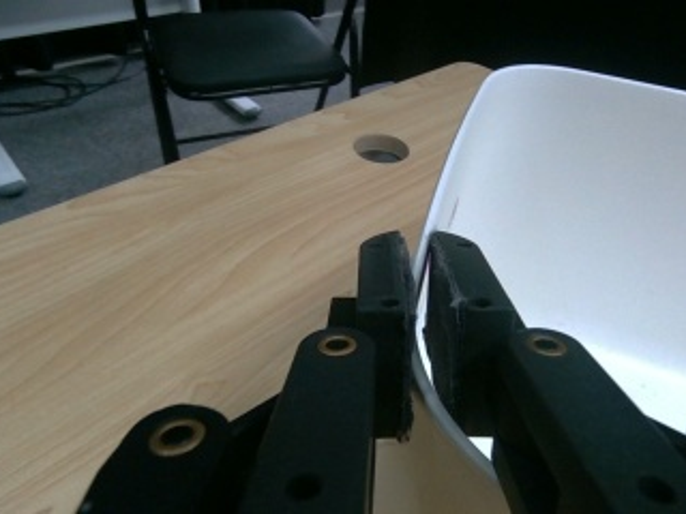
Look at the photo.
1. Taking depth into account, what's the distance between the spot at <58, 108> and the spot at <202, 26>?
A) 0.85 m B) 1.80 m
A) 0.85 m
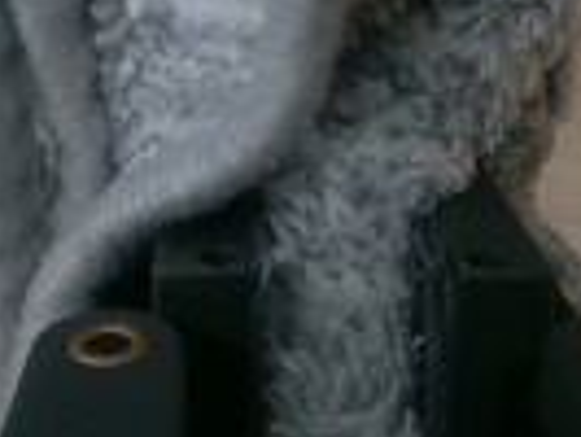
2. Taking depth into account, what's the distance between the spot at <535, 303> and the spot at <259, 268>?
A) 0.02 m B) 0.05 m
A) 0.02 m
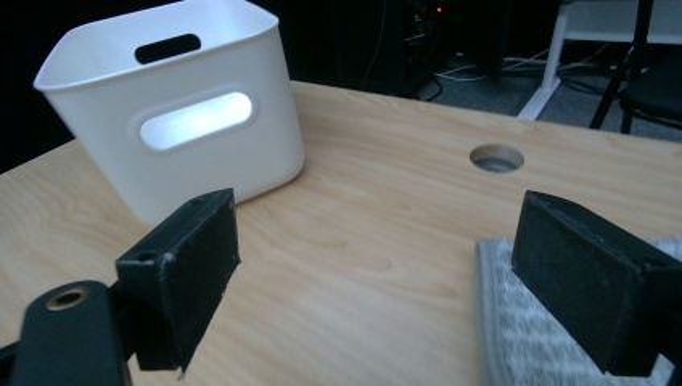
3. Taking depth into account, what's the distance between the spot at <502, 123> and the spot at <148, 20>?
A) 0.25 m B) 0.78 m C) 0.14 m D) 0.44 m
D) 0.44 m
